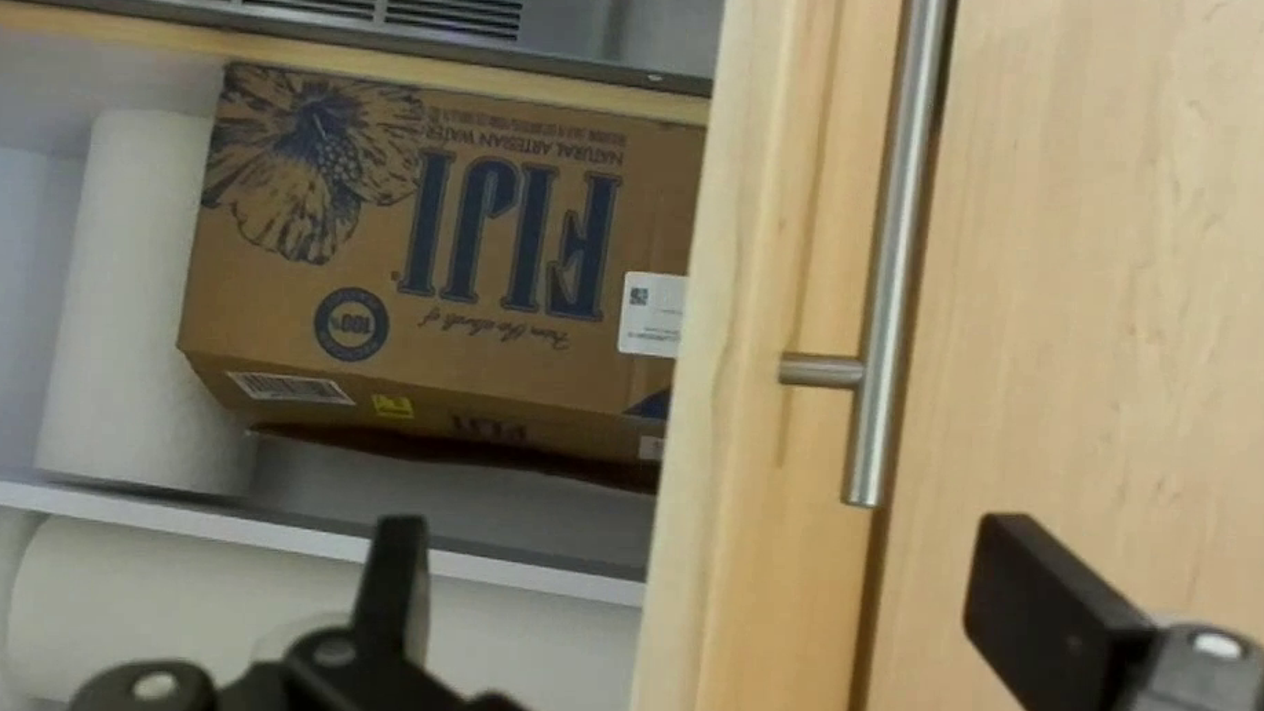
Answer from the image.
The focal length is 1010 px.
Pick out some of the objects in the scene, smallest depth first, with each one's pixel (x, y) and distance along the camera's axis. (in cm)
brown cardboard box: [376, 266], 62.6 cm
white paper towel roll: [90, 598], 69.6 cm
white paper towel roll: [123, 403], 74.0 cm

